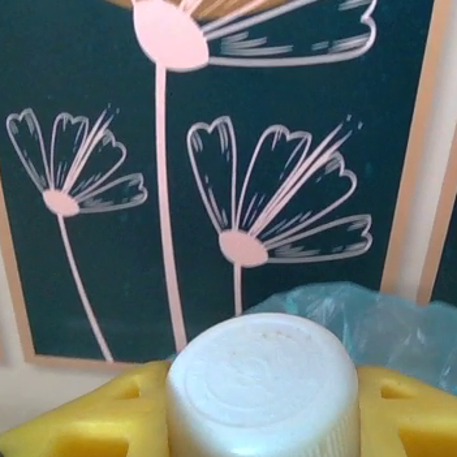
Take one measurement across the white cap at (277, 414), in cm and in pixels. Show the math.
Real size ~ 2.7 cm
Edges: (168, 414), (358, 414)
Apparent size = 358 - 168 = 190 px
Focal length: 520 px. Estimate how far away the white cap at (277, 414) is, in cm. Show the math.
Distance from the camera = focal length * real size / apparent size = 520 * 2.7 / 190 = 7.4 cm
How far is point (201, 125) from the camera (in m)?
0.371
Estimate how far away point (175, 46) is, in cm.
34.7
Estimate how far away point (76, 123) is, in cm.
37.6
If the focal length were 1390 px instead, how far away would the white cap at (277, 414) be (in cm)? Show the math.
Distance from the camera = focal length * real size / apparent size = 1390 * 2.7 / 190 = 19.8 cm
